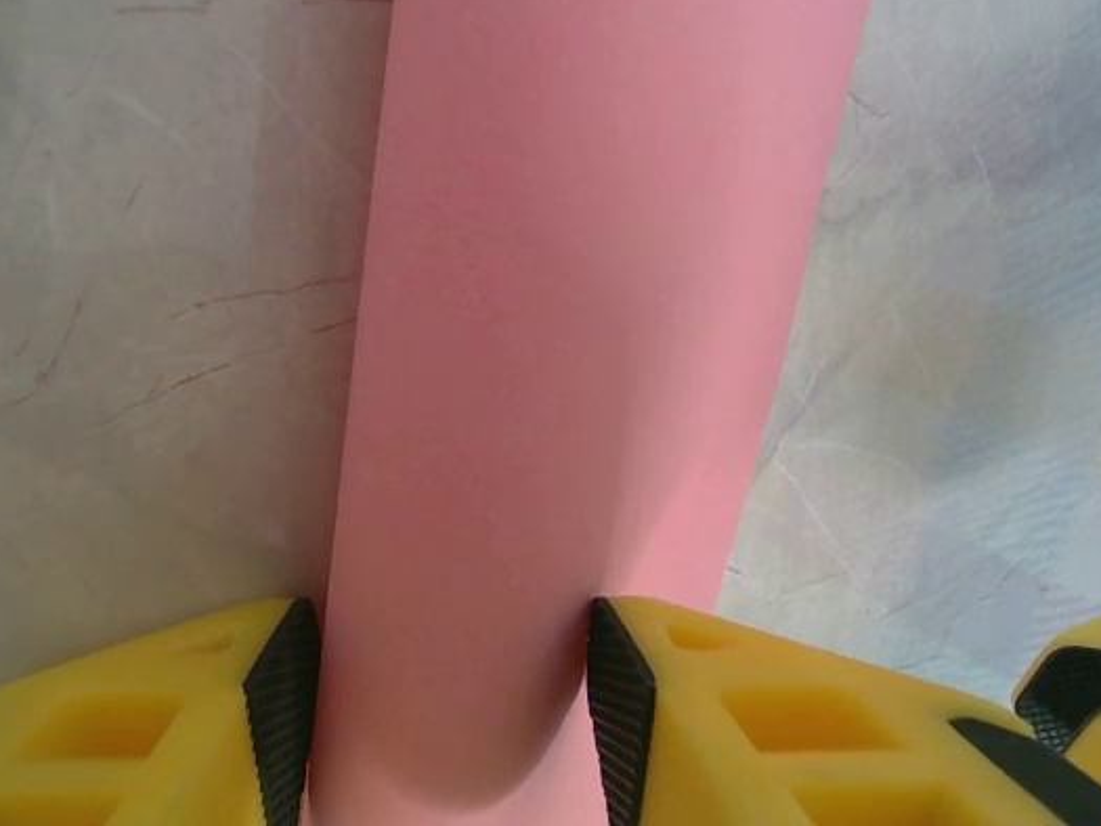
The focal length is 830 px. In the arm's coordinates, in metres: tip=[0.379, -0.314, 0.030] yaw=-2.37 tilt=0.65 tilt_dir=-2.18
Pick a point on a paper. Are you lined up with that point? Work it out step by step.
Paper: at (602, 240)
Spot straight below the gripper: (448, 637)
Error right in the picture ≈ 0.018 m
Error up in the picture ≈ 0.043 m
Picture right, in the arm's axes = (cos(yaw), sin(yaw)) = (cos(-2.37), sin(-2.37)) = (-0.717, -0.697)
Picture up, in the arm's axes = (-sin(yaw), cos(yaw)) = (0.697, -0.717)
Move = error right × picture right + error up × picture up = 0.018 × (-0.717, -0.697) + 0.043 × (0.697, -0.717) = (0.017, -0.043) m
New position = tip + move = (0.379, -0.314) + (0.017, -0.043) = (0.396, -0.357) m
Length of the move = √(0.017² + (-0.043)²) = 0.046 m
Lined up (within 0.02 m)? 0.046 ≥ 0.02, so no
